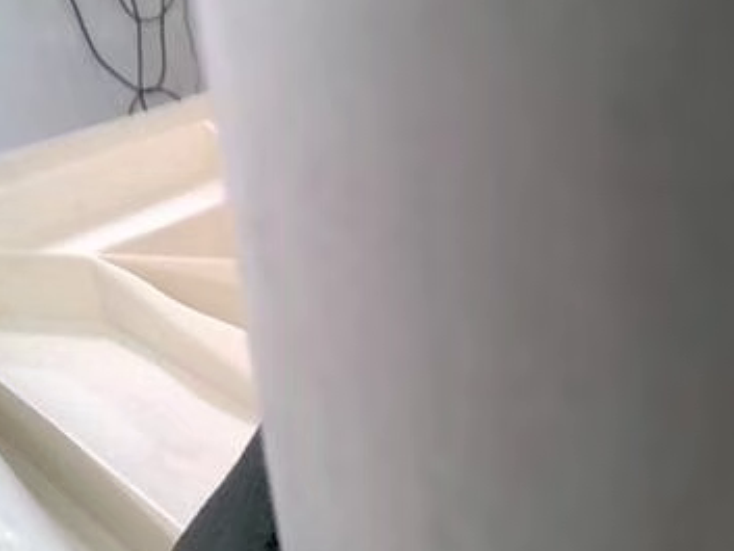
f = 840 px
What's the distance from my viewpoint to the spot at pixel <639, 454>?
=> 0.056 m or so.
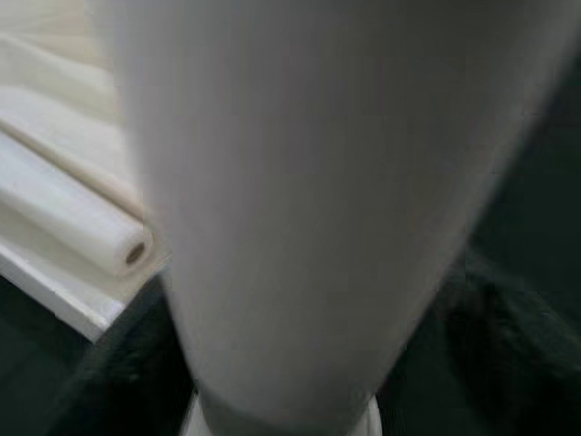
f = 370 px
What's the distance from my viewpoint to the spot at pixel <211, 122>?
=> 0.037 m or so.
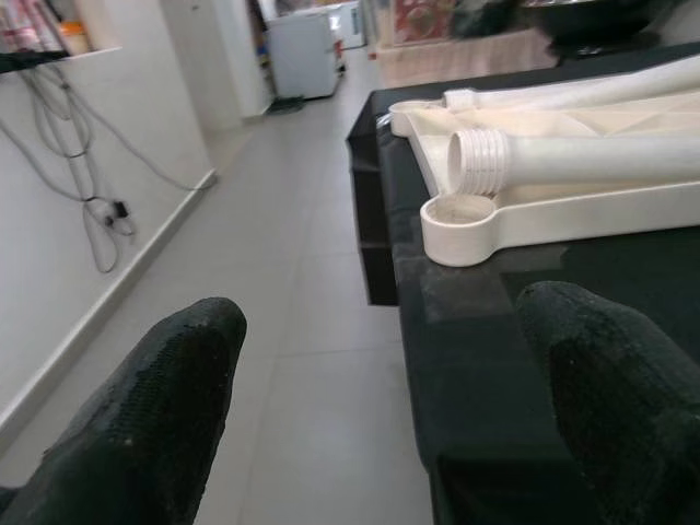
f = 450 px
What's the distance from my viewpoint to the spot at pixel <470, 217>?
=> 0.316 m or so.
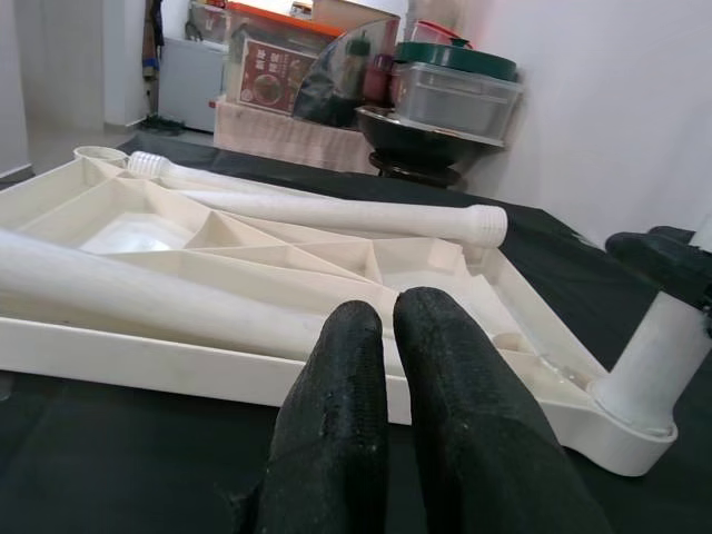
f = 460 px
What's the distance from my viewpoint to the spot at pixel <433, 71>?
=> 1.043 m or so.
